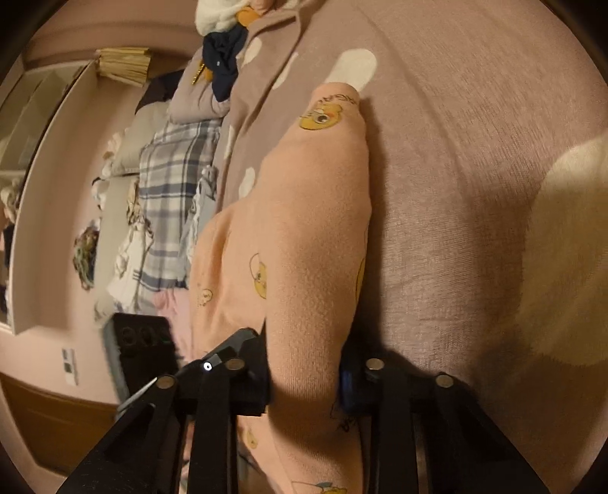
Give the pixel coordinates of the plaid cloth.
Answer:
(x=171, y=198)
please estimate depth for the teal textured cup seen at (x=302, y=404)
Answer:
I can't find the teal textured cup in this picture.
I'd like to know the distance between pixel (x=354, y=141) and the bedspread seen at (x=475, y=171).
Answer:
Around 55 millimetres
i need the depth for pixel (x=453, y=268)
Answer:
Around 65 millimetres
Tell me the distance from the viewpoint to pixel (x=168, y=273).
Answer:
Around 601 millimetres
